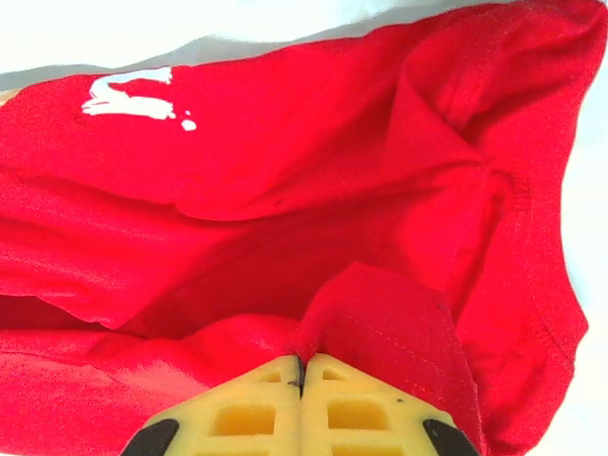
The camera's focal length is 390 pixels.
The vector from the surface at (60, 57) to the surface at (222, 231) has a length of 12.4 centimetres.
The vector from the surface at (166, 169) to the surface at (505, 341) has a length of 19.8 centimetres.
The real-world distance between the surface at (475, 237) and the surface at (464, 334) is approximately 5.2 centimetres.
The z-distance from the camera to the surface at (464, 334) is 20.3 centimetres.
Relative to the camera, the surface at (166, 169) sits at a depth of 19.5 centimetres.
